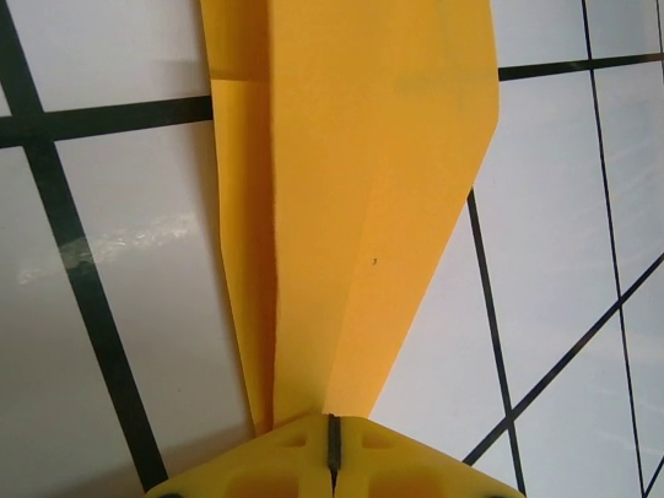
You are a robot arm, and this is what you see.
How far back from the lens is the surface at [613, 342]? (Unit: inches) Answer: 8.0in
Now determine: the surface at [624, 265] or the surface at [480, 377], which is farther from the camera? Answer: The surface at [624, 265]
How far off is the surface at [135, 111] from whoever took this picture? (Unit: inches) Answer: 2.9in
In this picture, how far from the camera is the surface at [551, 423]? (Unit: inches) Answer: 6.5in
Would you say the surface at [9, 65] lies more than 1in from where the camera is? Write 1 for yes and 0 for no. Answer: 1
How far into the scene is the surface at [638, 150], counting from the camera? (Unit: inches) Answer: 9.1in
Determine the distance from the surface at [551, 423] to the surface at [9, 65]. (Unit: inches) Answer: 7.0in
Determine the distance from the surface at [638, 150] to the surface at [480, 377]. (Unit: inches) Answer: 6.4in
